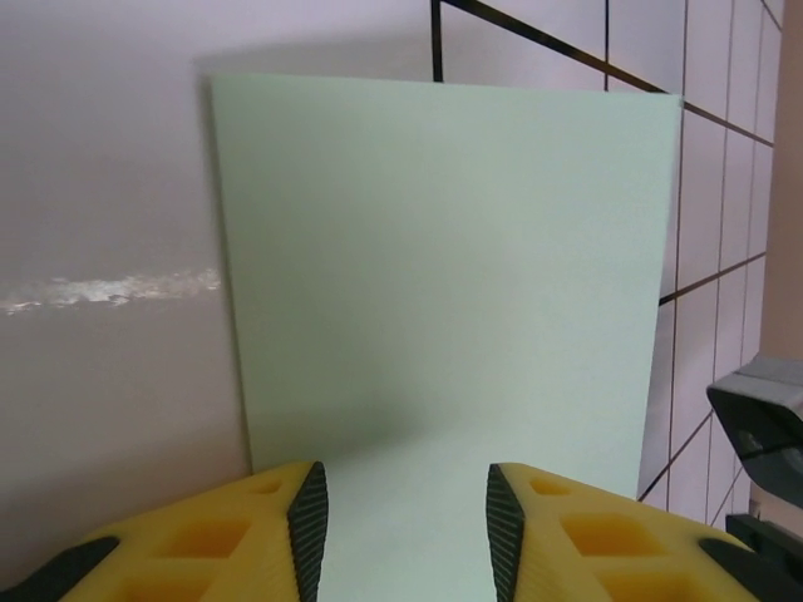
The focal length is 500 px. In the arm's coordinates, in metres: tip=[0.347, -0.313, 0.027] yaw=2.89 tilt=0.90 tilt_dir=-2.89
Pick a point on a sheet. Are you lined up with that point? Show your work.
Sheet: at (439, 264)
Where the gripper would land if lowered vertically: (360, 466)
Gap right in the image ~ 0.020 m
Gap up in the image ~ 0.041 m
Image right, in the arm's axes = (cos(yaw), sin(yaw)) = (cos(2.89), sin(2.89)) = (-0.969, 0.249)
Image up, in the arm's axes = (-sin(yaw), cos(yaw)) = (-0.249, -0.969)
Move = gap right * image right + gap up * image up = 0.020 * (-0.969, 0.249) + 0.041 * (-0.249, -0.969) = (-0.030, -0.035) m
New position = tip + move = (0.347, -0.313) + (-0.030, -0.035) = (0.317, -0.348) m
Distance to move = sqrt((-0.030)**2 + (-0.035)**2) = 0.046 m
Lined up (within 0.02 m)? 0.046 >= 0.02, so no
